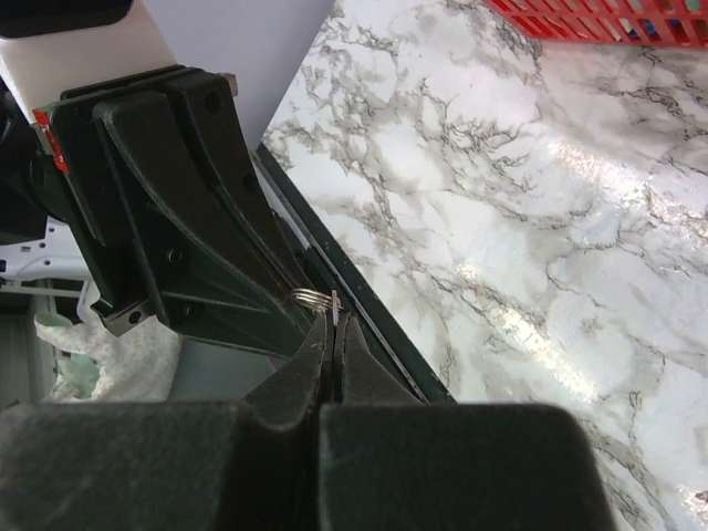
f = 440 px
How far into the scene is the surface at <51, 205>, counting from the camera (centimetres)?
approximately 18.8 centimeters
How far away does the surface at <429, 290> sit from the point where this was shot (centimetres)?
approximately 46.0 centimeters
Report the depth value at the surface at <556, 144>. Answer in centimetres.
approximately 38.6 centimeters
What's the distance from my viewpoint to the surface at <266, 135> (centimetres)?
approximately 72.0 centimeters
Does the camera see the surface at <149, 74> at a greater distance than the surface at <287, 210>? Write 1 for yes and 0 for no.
0
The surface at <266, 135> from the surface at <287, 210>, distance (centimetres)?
approximately 15.6 centimeters
